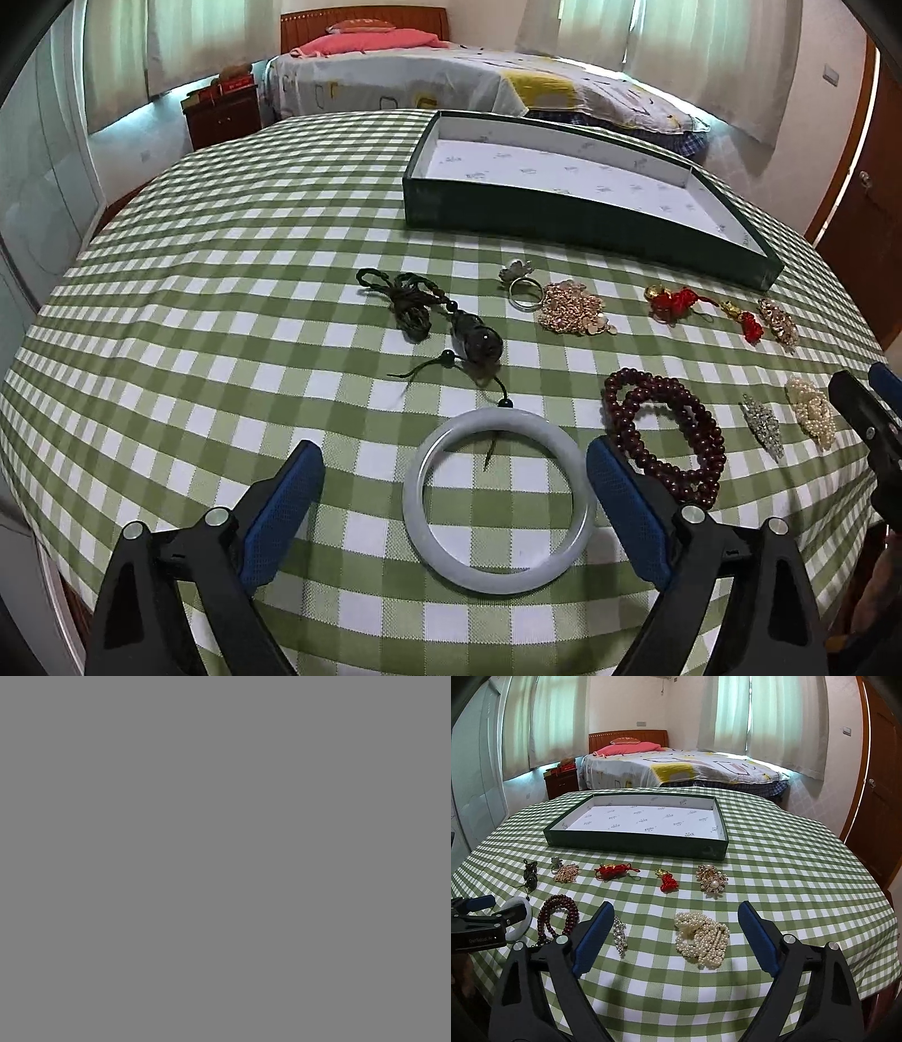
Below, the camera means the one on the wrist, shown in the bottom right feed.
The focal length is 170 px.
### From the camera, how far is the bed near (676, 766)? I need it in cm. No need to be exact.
71 cm

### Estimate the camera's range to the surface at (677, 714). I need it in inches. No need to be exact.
84 in

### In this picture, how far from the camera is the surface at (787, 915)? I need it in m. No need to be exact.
0.17 m

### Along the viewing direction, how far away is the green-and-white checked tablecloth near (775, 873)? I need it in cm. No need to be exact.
24 cm

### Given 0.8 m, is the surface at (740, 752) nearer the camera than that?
no

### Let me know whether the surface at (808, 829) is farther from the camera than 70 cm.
no

